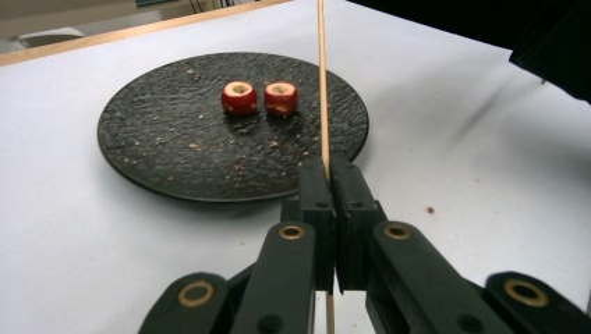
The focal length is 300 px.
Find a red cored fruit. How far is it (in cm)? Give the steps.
Position in the image: (239, 93)
Edge pixels: (222, 98), (255, 98)
Apparent size = 255 - 222 = 33 px
Physical size ≈ 2.8 cm
Depth = focal length × physical size / apparent size = 300 × 2.8 / 33 = 25.5 cm
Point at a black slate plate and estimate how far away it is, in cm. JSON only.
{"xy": [198, 155], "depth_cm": 21.9}
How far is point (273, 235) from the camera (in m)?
0.07
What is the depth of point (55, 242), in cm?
17.4
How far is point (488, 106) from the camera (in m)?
0.31
